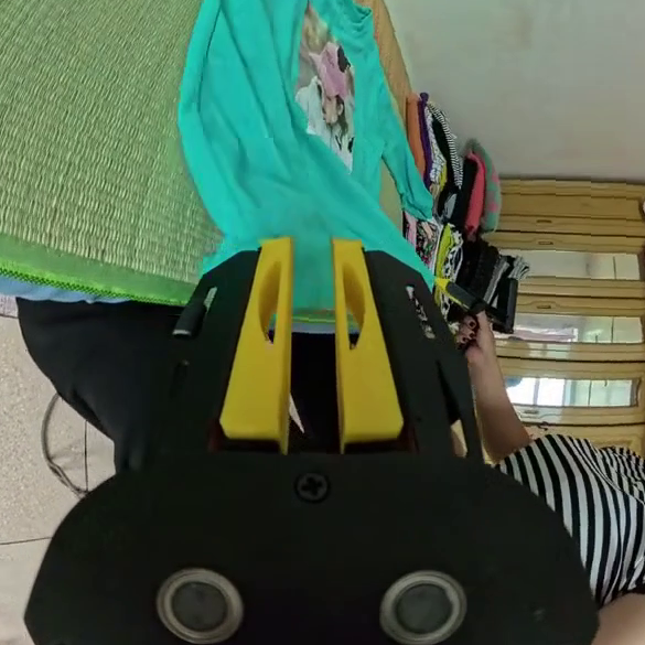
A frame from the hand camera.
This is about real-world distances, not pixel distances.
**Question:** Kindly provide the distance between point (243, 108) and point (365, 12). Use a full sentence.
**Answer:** distance from point (243, 108) to point (365, 12) is roughly 0.668 m

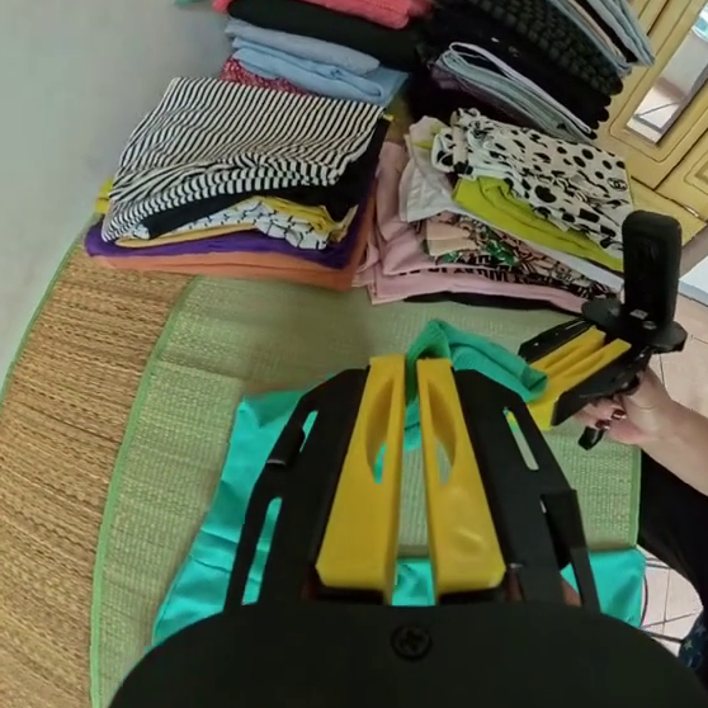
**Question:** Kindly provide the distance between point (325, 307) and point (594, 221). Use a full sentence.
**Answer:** distance from point (325, 307) to point (594, 221) is roughly 0.540 m

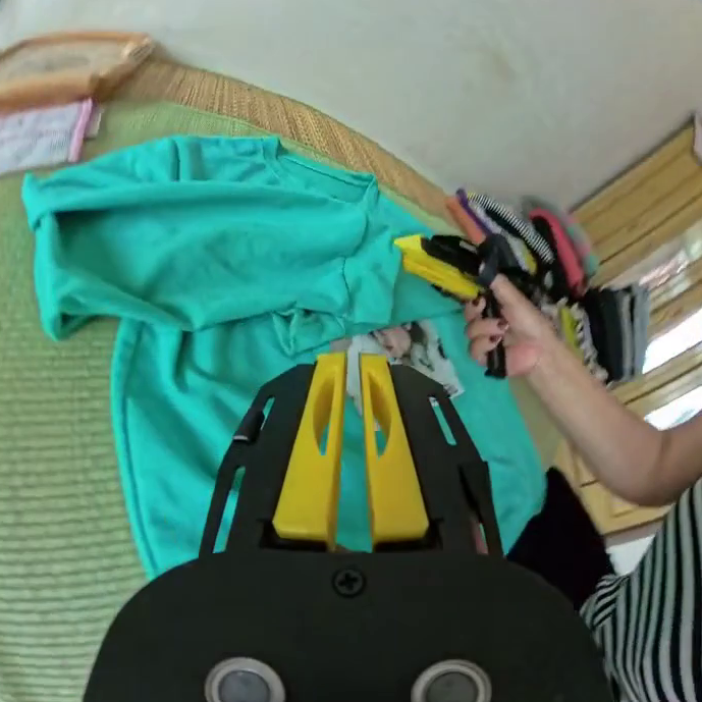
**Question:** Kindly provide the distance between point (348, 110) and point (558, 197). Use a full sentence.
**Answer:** distance from point (348, 110) to point (558, 197) is roughly 1.610 m

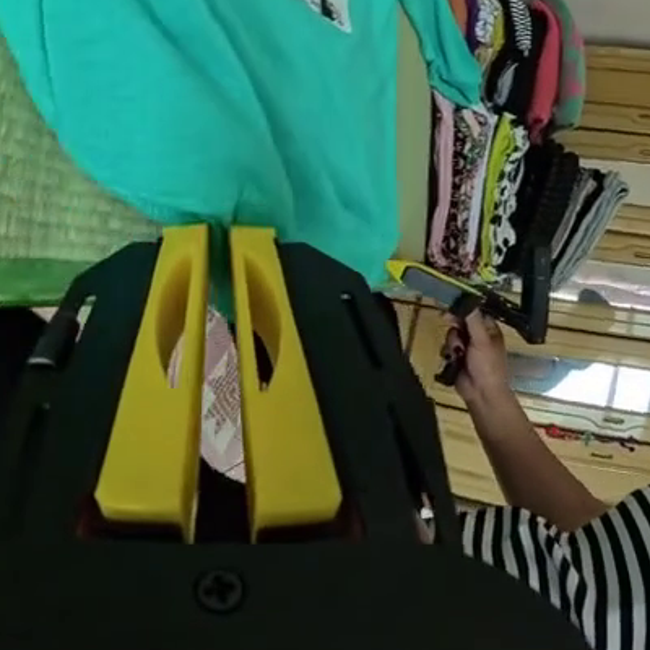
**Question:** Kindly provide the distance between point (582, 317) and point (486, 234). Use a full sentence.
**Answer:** distance from point (582, 317) to point (486, 234) is roughly 1.165 m

